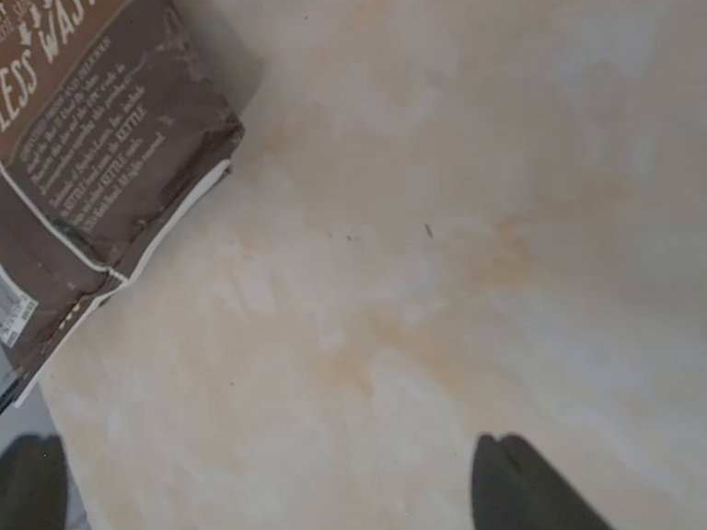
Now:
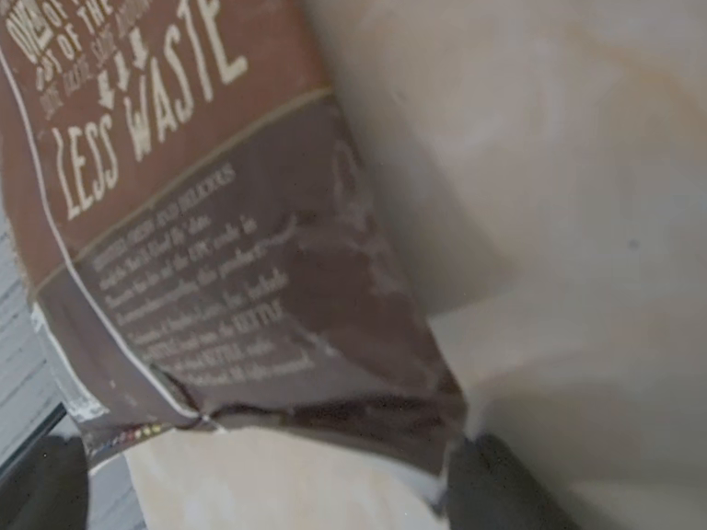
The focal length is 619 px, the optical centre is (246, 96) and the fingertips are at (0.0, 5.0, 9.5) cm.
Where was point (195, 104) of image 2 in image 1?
[85, 10]
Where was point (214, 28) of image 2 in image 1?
out of view
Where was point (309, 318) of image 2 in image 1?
[158, 107]
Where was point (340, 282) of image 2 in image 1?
[173, 78]
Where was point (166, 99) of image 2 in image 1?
[66, 16]
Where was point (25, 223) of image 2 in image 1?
out of view
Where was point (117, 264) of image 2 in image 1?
[39, 142]
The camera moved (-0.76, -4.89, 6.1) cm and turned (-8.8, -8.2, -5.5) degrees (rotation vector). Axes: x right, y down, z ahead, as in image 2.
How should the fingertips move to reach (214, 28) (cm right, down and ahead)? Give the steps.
In image 1: out of view, so can't triangulate
Depth ≈ 9.9 cm
Right of the camera = (x - centre x) · depth / focal length = (214 - 246) · 9.9 / 619 = -0.5 cm
Down from the camera = (y - centre y) · depth / focal length = (28 - 96) · 9.9 / 619 = -1.1 cm
From the fingertips = (right, down, depth) - fingertips = (-0.5, -1.1, 9.9) - (0.0, 5.0, 9.5) = (-0.5, -6.1, 0.4) cm
Between the fingers? no
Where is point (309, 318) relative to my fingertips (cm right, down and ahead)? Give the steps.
In image 1: (158, 107)
Lens distortion: small
Corrected for the turn = (158, 107) rotated by (8.8, 8.2, 5.5) degrees = (251, 7)
Shift in y = 7 - 318 = -311 px
Pixels from centre = 7 - 96 = -89 px
Depth = (focal length · move down - pixels from centre · move ahead) / shift = (619 · (-4.89) - (-89) · 6.1) / (-311) = (-3026.91 - (-542.9)) / (-311) = -2484.01 / (-311) = 8.0 cm
Right of the camera ≈ 0.8 cm
Down from the camera ≈ 2.7 cm
From the fingertips = (right, down, depth) - fingertips = (0.8, 2.7, 8.0) - (0.0, 5.0, 9.5) = (0.8, -2.3, -1.5) cm
Between the fingers? no
